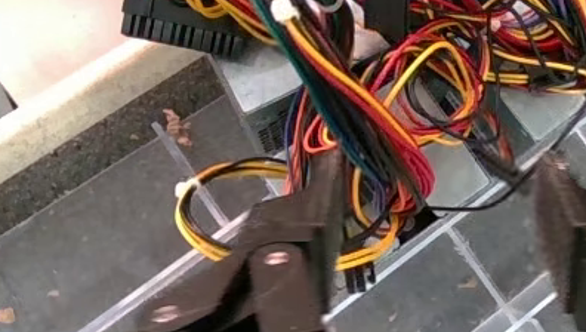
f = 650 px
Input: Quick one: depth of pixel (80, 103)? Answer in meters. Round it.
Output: About 0.37 meters
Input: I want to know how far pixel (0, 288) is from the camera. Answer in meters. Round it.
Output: About 0.44 meters
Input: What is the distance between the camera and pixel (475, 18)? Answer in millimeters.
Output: About 257 millimeters
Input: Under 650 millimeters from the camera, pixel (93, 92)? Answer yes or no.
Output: Yes
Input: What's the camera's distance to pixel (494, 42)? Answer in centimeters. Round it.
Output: About 27 centimeters
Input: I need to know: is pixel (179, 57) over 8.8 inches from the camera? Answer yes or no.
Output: Yes
